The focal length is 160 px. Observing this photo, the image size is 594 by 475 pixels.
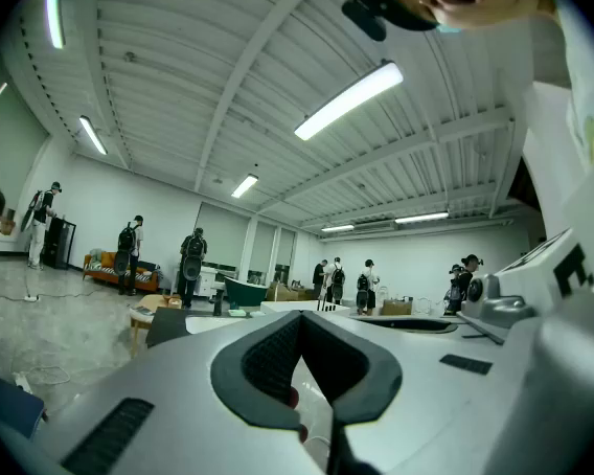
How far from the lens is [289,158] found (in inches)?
94.36

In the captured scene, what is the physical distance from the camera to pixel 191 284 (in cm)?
264.6

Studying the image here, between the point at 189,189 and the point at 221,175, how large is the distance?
3.984 feet

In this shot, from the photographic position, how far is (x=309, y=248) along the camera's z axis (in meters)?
5.56

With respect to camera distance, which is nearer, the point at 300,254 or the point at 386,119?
the point at 386,119

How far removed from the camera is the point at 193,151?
2314 mm

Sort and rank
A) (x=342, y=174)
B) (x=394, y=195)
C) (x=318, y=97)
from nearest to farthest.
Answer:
1. (x=318, y=97)
2. (x=342, y=174)
3. (x=394, y=195)

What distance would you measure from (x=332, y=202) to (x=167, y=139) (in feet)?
11.86

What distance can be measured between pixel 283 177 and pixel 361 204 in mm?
1921

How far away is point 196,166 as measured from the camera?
2.70m

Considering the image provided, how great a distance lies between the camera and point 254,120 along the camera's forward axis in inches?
66.90

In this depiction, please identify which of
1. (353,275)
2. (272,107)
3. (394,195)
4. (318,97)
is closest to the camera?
(318,97)

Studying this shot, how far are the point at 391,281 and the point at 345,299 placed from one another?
141.8 cm

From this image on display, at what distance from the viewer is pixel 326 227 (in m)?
4.82

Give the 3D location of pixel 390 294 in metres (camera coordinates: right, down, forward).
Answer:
(2.622, 1.608, 3.922)

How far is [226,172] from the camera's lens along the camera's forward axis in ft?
9.73

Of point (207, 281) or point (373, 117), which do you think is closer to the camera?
point (373, 117)

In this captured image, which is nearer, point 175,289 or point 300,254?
point 175,289

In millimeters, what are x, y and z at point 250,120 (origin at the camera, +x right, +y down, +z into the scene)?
(-596, -1492, 1701)

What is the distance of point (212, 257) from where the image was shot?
13.314ft

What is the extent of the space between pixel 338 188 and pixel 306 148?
124.3 centimetres

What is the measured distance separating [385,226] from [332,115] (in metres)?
3.58

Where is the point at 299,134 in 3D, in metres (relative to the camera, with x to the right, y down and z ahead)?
(0.028, -1.117, 1.527)
